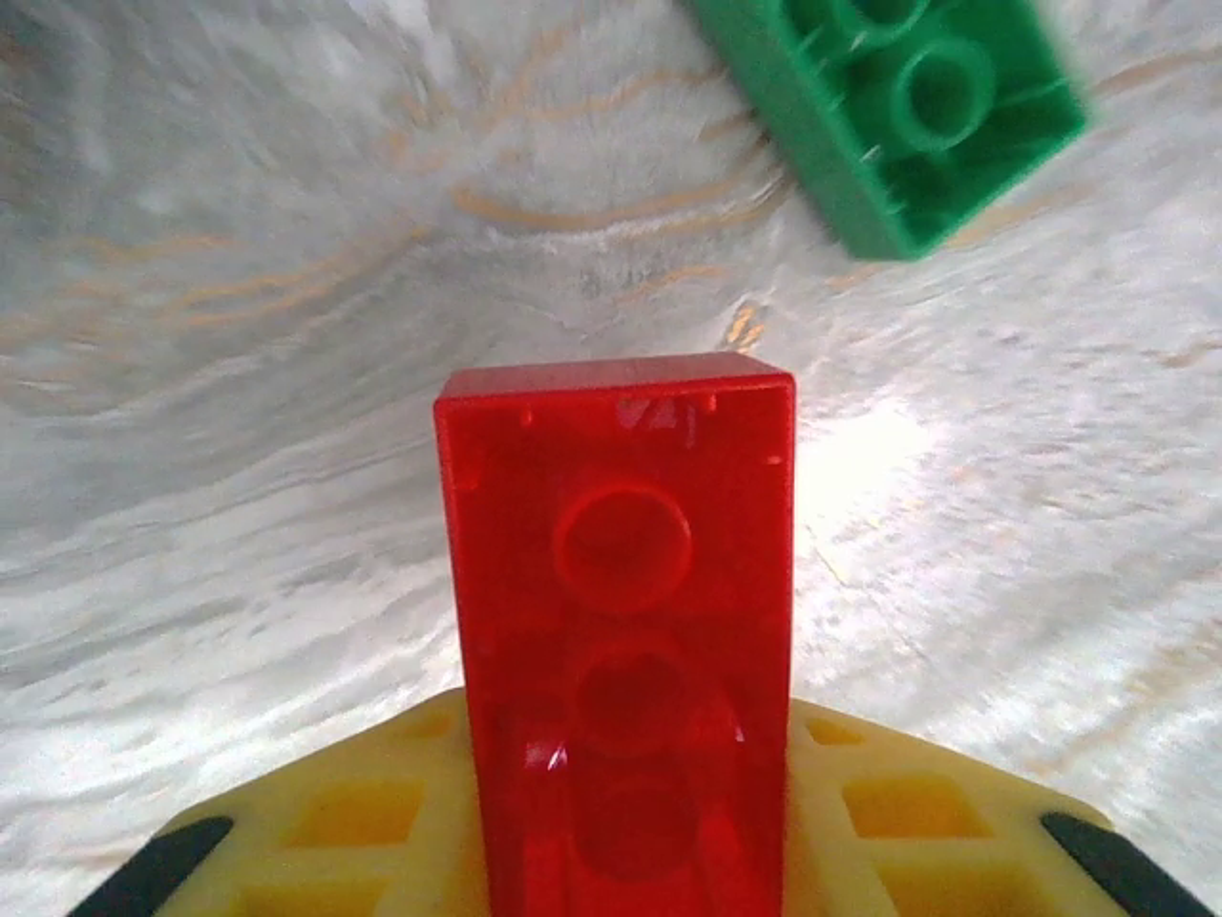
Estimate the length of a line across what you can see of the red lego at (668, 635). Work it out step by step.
Actual span: about 3.1 cm
Opposite edges: (461, 635), (789, 635)
Span in pixels = 789 - 461 = 328 px
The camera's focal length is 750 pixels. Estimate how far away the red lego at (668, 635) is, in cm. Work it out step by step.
Depth = focal length * actual span / span in pixels = 750 * 3.1 / 328 = 7.1 cm
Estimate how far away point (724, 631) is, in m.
0.072
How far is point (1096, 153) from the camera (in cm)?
12.6
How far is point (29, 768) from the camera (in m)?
0.127
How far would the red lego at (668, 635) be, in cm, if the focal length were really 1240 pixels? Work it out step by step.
Depth = focal length * actual span / span in pixels = 1240 * 3.1 / 328 = 11.7 cm
